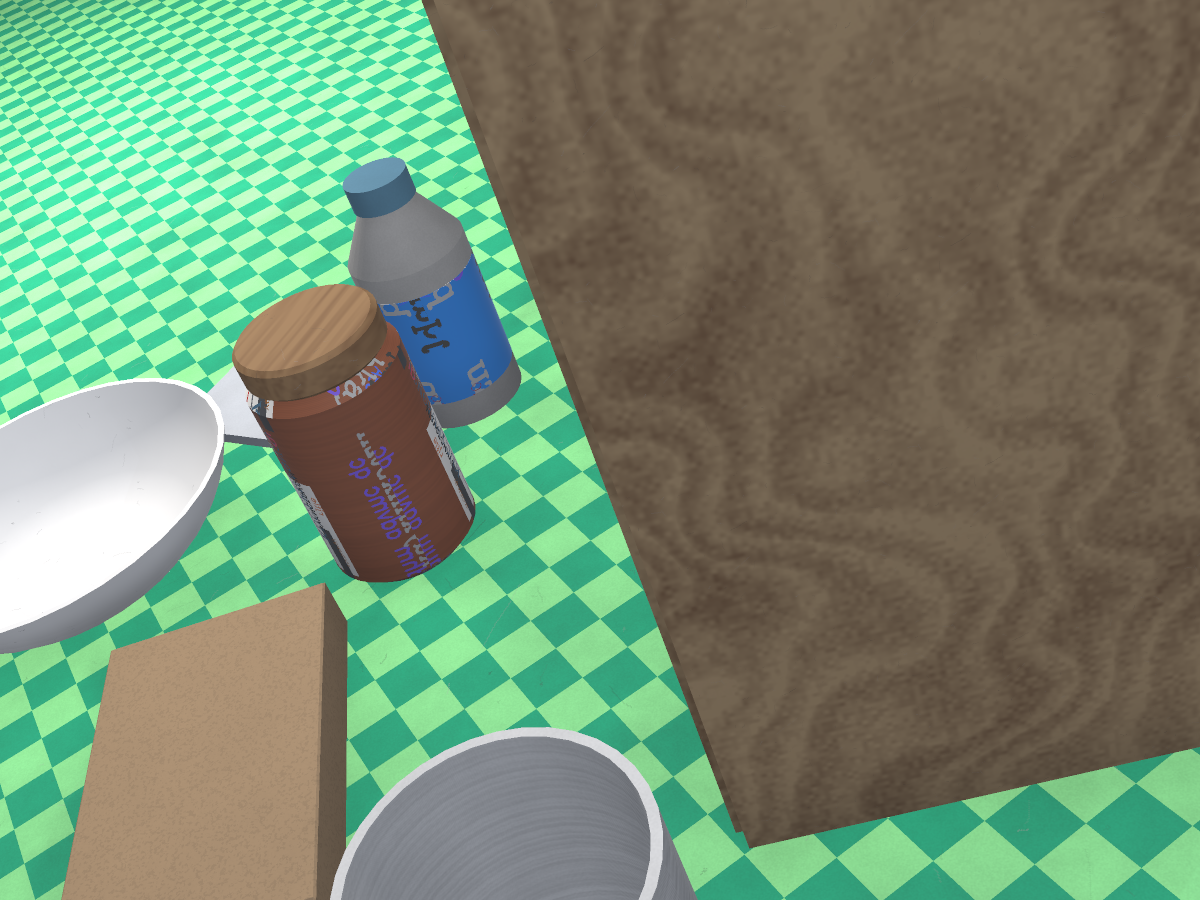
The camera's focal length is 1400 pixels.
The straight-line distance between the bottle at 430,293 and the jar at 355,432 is 0.109 m.
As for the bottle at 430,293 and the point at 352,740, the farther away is the bottle at 430,293.
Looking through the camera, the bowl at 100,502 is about 0.710 m away.
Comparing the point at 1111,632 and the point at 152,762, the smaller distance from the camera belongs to the point at 1111,632.
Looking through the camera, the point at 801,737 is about 0.419 m away.
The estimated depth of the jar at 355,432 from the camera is 0.548 m.
